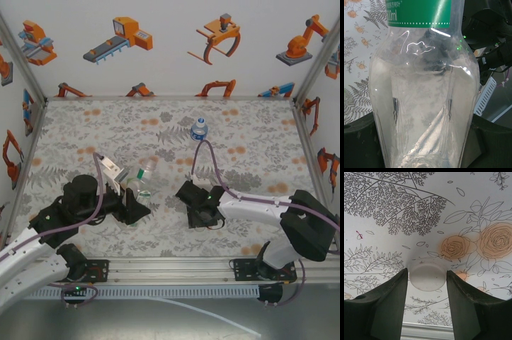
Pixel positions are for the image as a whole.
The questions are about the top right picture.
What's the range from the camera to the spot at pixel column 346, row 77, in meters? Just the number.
0.289
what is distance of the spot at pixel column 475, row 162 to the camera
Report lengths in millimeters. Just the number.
72
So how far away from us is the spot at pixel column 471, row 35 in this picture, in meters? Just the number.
0.181
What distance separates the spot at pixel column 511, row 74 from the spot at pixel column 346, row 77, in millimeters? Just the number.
613
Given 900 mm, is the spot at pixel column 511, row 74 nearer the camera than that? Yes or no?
Yes
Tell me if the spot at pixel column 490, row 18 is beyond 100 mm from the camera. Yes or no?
Yes
